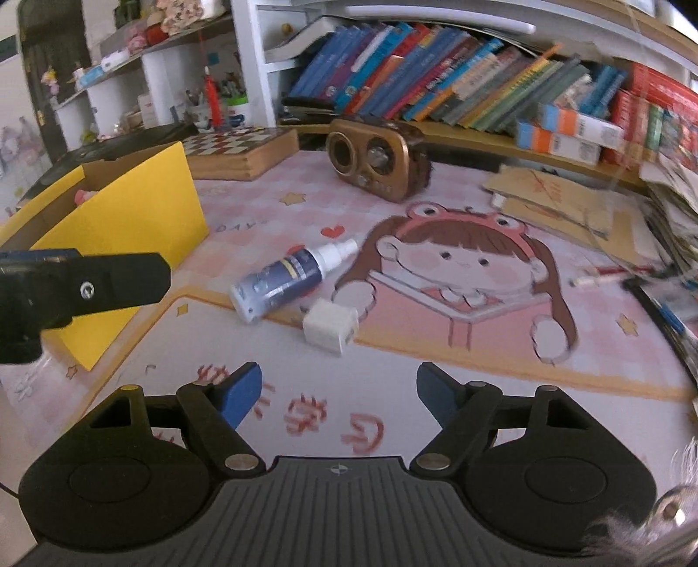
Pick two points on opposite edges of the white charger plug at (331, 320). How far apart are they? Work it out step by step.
Real span ~ 3.4 cm
Opposite edges: (319, 349), (338, 304)
Span in pixels = sqrt((338 - 319)**2 + (349 - 304)**2) = 49 px
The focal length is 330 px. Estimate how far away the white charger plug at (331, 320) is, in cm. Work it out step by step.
Distance = focal length * real span / span in pixels = 330 * 3.4 / 49 = 22.9 cm
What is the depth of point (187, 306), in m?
0.273
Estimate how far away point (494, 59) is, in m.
0.388
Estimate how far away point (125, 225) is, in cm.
24.5
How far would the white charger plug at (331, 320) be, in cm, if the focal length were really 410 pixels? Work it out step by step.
Distance = focal length * real span / span in pixels = 410 * 3.4 / 49 = 28.4 cm
